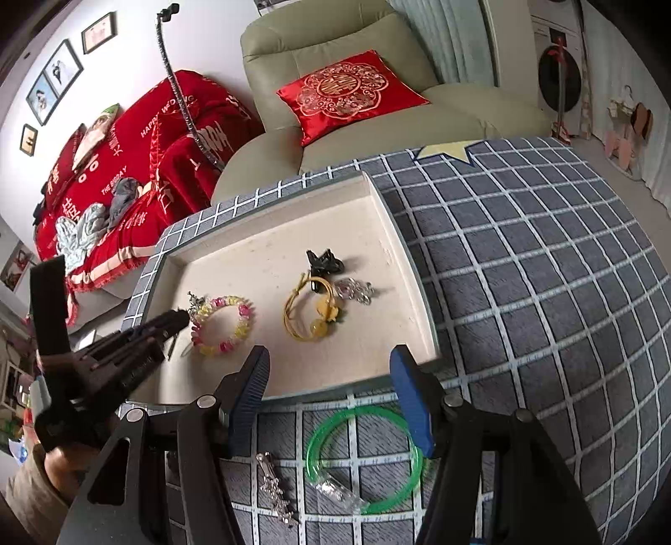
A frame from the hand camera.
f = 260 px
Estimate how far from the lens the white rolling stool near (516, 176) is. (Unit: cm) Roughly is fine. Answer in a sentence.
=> I'd need a view that shows the white rolling stool, and this one doesn't.
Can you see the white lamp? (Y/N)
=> N
For this image, determine the depth of the checked worktop near (524, 294). (Unit: cm) Roughly is fine. Answer in a sentence.
=> The photo places the checked worktop near (524, 294) at a depth of 16 cm.
I'd like to know the distance between the silver clip near (275, 486) and the surface at (448, 227). (Unit: cm) Roughly is fine. Answer in a sentence.
=> The real-world distance between the silver clip near (275, 486) and the surface at (448, 227) is approximately 26 cm.
